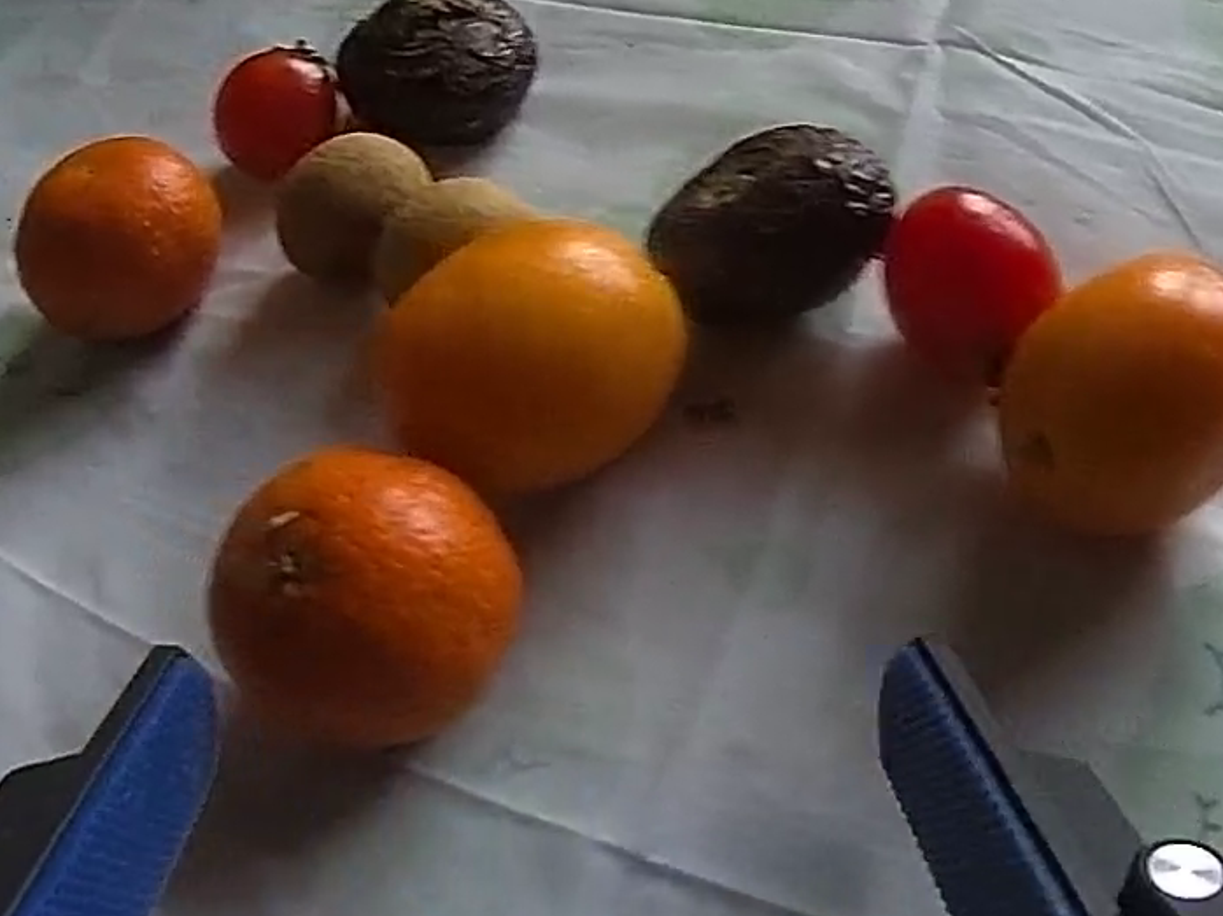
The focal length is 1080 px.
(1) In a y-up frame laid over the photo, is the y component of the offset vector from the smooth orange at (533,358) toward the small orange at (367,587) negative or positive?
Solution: negative
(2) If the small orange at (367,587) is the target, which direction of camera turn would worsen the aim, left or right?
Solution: right
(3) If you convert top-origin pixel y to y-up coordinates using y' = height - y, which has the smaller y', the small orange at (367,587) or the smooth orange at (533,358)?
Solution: the small orange
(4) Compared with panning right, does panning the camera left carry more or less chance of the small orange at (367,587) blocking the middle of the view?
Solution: more
